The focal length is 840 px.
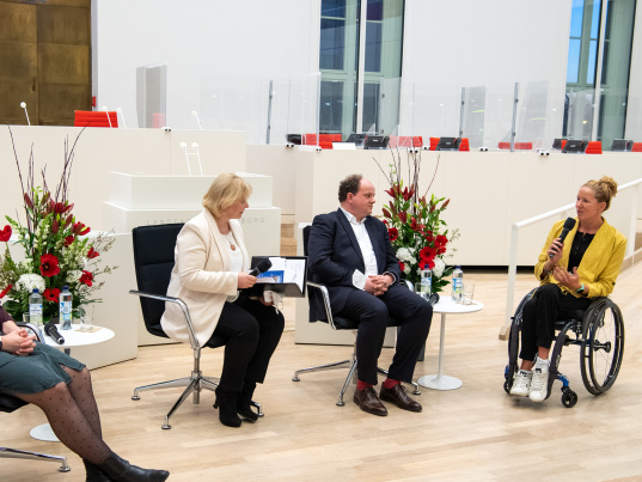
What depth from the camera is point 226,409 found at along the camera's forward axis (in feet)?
13.3

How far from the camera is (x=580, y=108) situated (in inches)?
456

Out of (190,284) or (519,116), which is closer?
(190,284)

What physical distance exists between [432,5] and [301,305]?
32.3ft

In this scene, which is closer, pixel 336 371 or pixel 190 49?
pixel 336 371

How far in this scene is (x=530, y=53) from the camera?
1505cm

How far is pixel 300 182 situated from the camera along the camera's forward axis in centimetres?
882

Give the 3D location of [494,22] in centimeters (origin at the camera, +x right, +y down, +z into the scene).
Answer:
(298, -376, 1473)

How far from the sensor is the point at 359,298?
442 centimetres

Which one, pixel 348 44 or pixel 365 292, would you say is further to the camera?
pixel 348 44

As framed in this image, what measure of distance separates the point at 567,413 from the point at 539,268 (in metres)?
0.78

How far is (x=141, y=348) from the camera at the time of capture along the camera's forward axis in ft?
17.9

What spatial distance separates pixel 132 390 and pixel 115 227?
1368 mm

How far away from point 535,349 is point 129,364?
2.37 metres

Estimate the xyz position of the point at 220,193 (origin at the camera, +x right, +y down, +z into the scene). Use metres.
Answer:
(-0.48, -0.23, 4.02)

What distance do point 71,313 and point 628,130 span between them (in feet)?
32.4

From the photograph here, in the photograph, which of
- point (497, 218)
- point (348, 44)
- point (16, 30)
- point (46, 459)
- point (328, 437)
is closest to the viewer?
point (46, 459)

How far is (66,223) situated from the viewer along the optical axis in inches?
157

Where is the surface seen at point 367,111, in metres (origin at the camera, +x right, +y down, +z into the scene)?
(0.63, -1.74, 11.43)

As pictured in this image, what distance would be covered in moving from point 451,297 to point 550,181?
4443 mm

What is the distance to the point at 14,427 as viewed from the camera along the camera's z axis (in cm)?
391

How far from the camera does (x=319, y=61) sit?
13.7 m

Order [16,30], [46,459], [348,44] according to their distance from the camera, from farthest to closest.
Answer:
[348,44]
[16,30]
[46,459]
